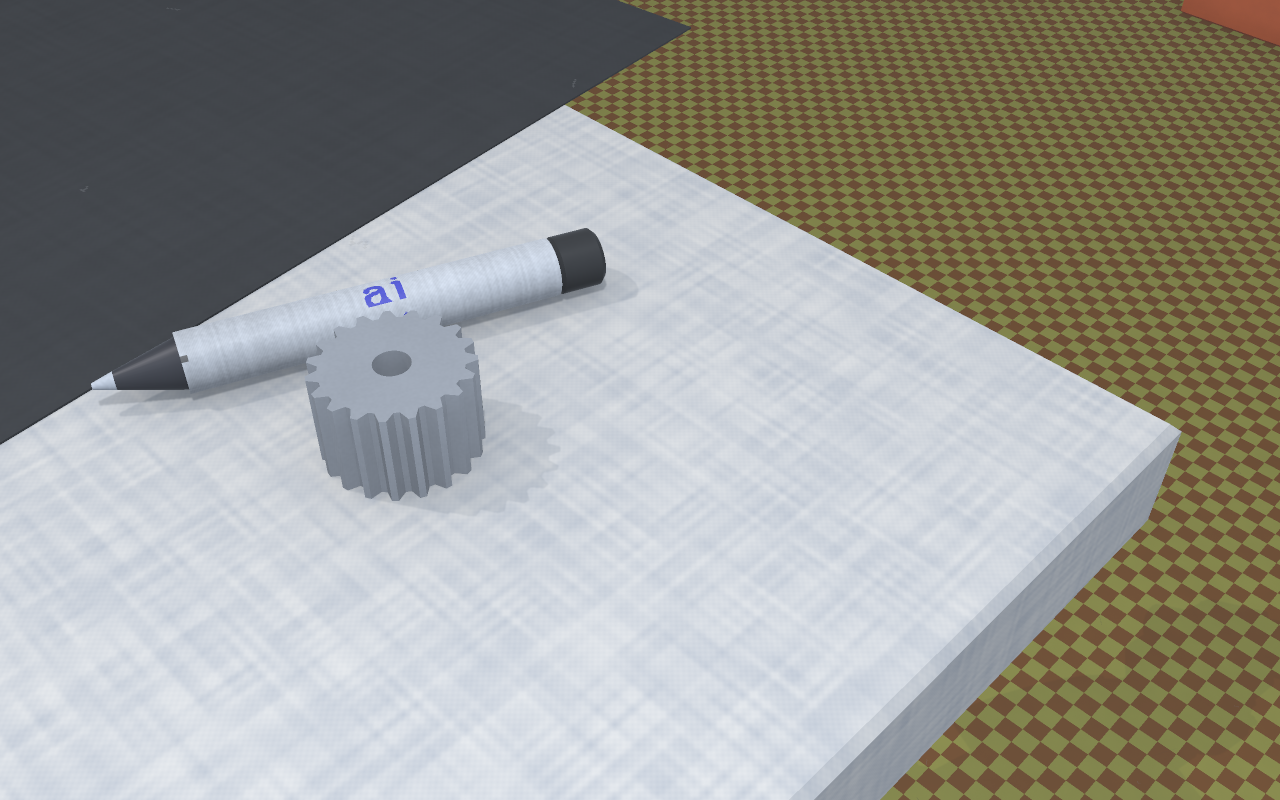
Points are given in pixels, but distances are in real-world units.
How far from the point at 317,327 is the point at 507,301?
0.039 meters

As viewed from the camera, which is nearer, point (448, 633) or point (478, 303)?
point (448, 633)

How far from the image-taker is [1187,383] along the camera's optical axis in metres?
1.440

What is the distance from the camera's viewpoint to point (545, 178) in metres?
0.320

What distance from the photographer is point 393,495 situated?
0.240m

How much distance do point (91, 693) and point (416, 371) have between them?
7.5 centimetres

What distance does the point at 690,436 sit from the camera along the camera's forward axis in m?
0.254

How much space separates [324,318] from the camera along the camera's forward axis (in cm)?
26.2

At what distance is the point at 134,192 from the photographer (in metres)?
0.314

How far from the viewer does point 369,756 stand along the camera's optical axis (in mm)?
201

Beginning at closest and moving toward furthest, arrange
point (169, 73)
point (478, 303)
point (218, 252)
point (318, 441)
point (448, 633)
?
point (448, 633)
point (318, 441)
point (478, 303)
point (218, 252)
point (169, 73)

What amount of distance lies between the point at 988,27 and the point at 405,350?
78.31 inches

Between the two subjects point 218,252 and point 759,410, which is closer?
point 759,410

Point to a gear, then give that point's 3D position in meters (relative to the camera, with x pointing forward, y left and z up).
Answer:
(397, 404), at (0.231, 0.042, -0.001)

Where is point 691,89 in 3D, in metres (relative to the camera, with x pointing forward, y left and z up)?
(1.907, -0.074, 0.446)

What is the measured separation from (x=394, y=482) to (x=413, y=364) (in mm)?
21

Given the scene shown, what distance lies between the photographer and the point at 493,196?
314 mm

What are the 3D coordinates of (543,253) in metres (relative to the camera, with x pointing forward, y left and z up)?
(0.277, 0.020, 0.031)
